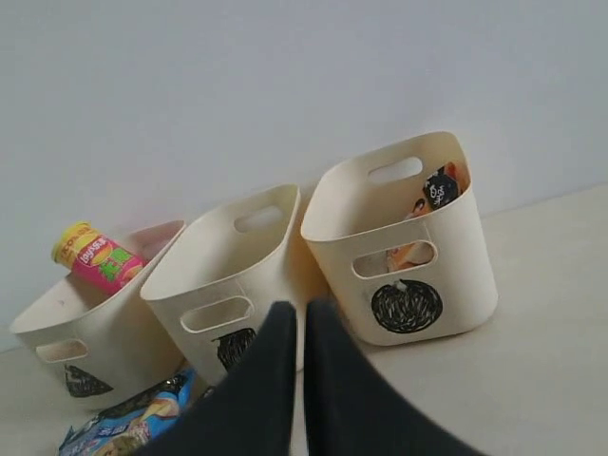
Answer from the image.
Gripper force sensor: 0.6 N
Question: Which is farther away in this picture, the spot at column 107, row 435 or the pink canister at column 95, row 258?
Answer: pink canister at column 95, row 258

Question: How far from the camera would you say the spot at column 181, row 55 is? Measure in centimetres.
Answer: 62.1

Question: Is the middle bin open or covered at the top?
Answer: Open at the top

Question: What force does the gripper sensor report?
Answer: The gripper sensor reports a force of 0.6 N.

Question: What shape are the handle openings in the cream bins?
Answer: They are elongated slots with rounded ends.

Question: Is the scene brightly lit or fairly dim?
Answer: The scene is fairly dim, with soft, muted light.

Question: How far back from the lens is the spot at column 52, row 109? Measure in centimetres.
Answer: 68.7

